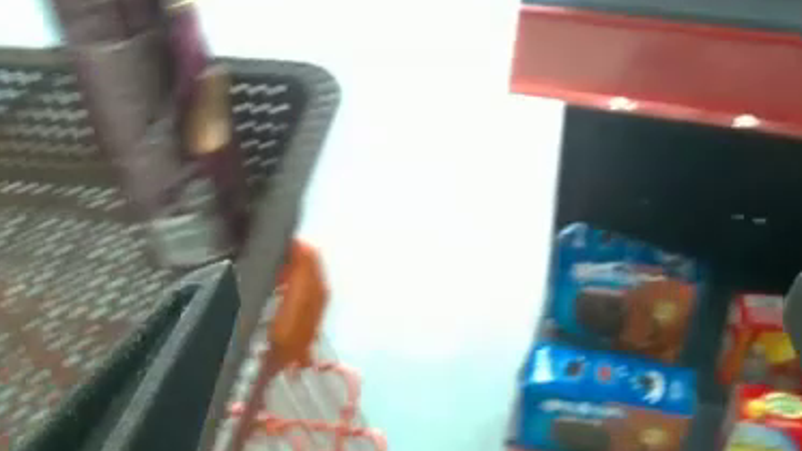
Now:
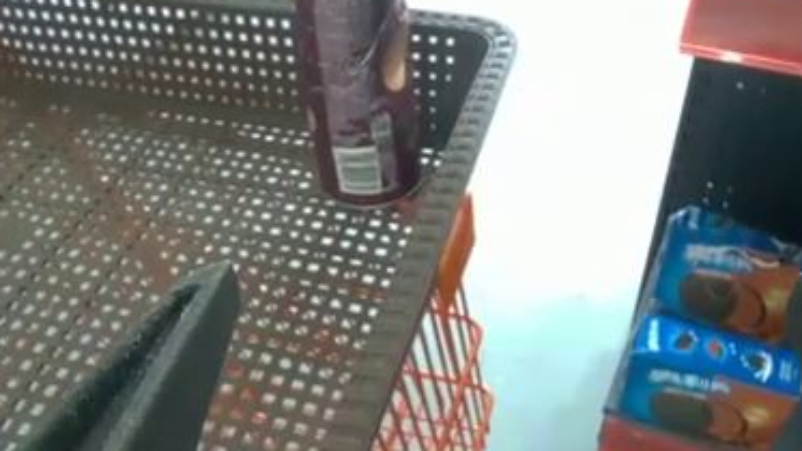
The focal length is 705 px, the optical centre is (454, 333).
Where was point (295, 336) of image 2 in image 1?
hidden
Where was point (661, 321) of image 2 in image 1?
[550, 348]
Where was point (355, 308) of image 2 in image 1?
hidden
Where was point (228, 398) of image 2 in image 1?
out of view
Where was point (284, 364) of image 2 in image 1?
out of view
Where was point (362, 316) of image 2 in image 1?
hidden
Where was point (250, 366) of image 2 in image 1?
out of view
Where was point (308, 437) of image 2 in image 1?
out of view
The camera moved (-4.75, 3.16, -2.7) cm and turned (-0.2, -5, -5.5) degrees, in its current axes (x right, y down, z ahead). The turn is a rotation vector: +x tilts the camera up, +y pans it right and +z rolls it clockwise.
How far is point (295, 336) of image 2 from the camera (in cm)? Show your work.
In image 1: hidden, so can't triangulate
Estimated depth ≈ 36.6 cm
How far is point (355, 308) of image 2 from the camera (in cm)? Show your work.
In image 1: hidden, so can't triangulate
Estimated depth ≈ 38.1 cm
